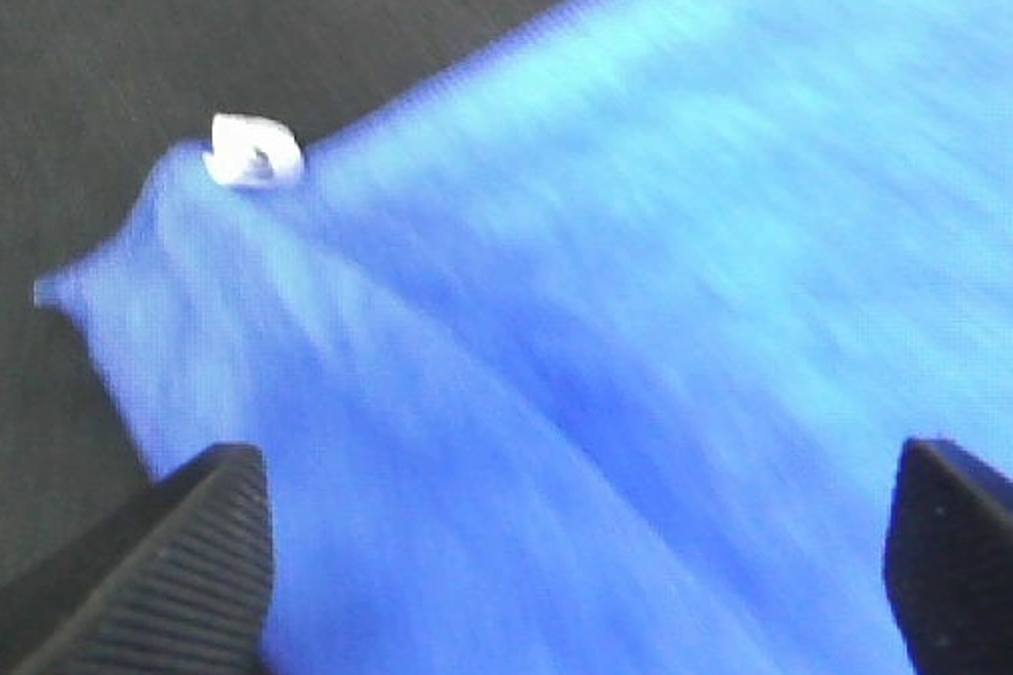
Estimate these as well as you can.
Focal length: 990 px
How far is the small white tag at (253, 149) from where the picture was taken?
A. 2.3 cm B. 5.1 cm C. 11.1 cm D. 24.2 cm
D.
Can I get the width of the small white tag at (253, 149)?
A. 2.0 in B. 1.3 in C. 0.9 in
C.
